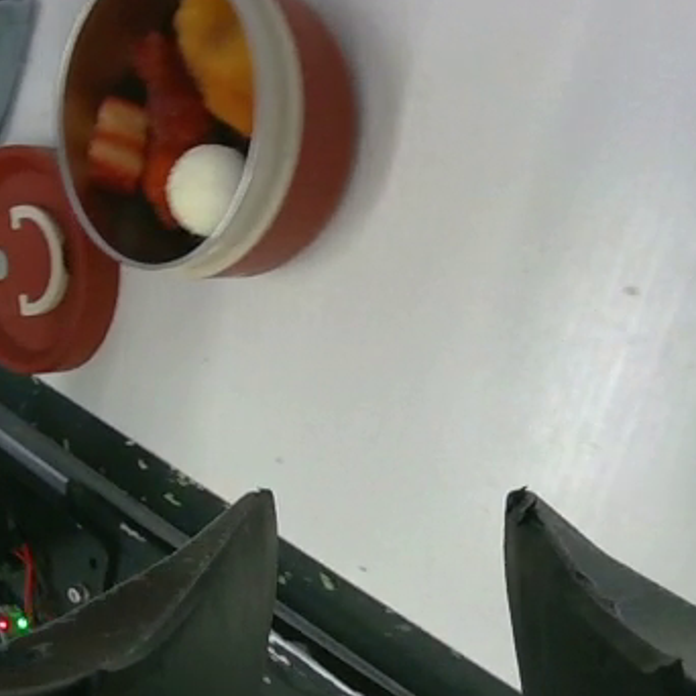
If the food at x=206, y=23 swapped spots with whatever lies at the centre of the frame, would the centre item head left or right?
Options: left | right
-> left
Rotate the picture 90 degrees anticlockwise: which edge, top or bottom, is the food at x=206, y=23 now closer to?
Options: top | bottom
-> bottom
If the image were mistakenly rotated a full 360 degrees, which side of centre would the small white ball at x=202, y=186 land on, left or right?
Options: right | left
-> left
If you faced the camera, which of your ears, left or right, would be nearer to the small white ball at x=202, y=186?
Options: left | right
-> right
